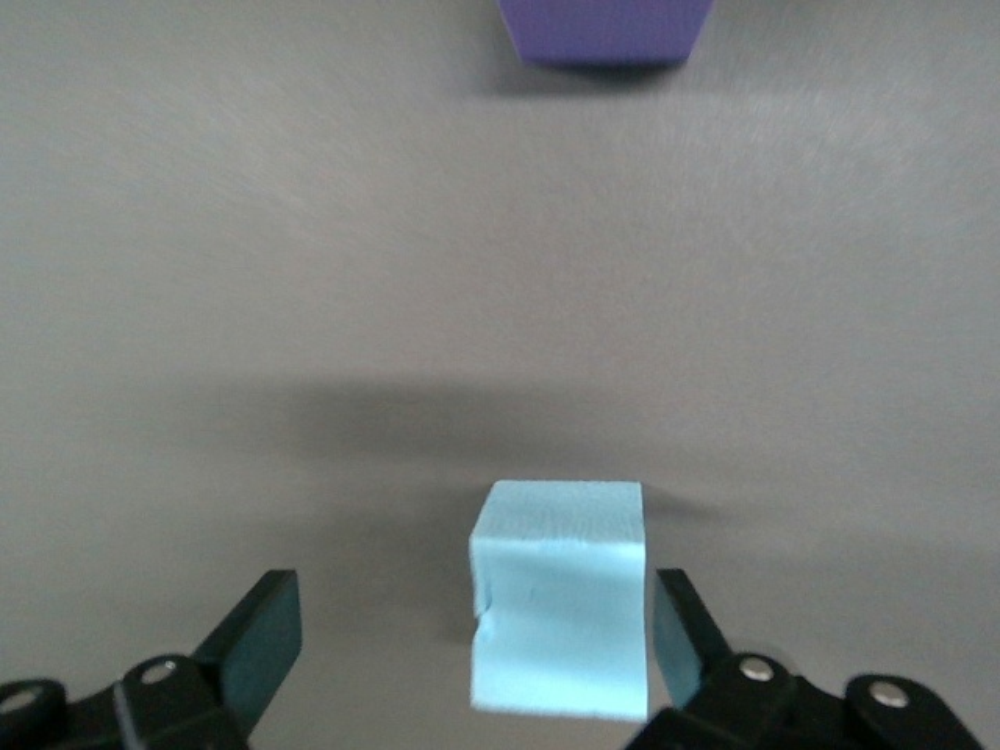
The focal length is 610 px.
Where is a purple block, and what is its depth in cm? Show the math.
Pixel: (605, 28)
Edges: (508, 33), (699, 33)
Size in pixels = 699 - 508 = 191 px
True size: about 6.0 cm
Distance from the camera = focal length * true size / size in pixels = 610 * 6.0 / 191 = 19.2 cm
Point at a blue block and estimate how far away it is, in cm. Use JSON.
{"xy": [561, 614], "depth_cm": 18.8}
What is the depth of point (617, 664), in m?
0.188
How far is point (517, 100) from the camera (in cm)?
22.4
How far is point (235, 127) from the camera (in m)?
0.242
